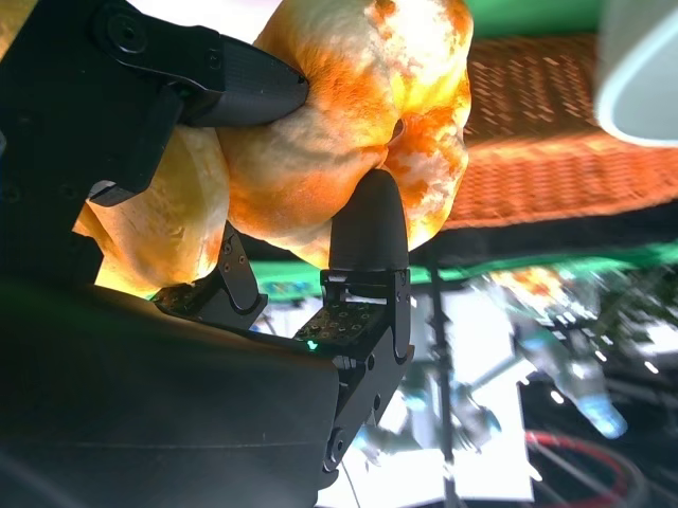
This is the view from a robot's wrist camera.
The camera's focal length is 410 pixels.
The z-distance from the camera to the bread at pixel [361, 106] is 0.103 metres.
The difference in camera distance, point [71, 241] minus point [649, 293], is -3.511 metres.
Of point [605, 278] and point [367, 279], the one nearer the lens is point [367, 279].
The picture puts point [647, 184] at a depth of 0.371 metres.
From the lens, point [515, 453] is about 1.722 metres away.
